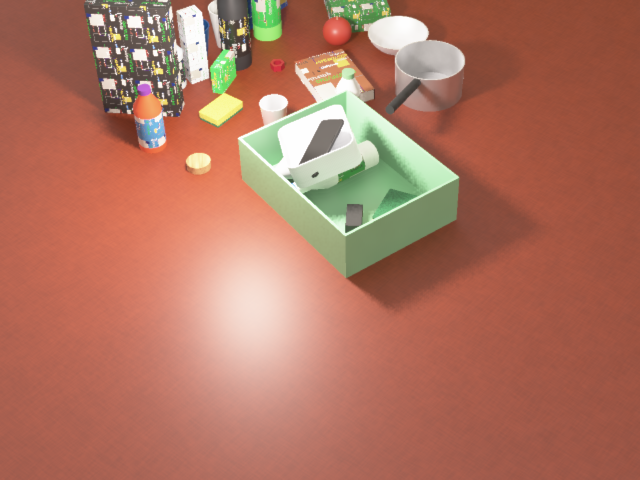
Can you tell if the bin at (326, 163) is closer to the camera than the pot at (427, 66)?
yes

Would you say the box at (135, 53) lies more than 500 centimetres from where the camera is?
no

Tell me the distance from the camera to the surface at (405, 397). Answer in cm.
around 215 centimetres

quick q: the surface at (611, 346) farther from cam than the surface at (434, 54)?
no

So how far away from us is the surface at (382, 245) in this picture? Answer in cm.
around 240 centimetres

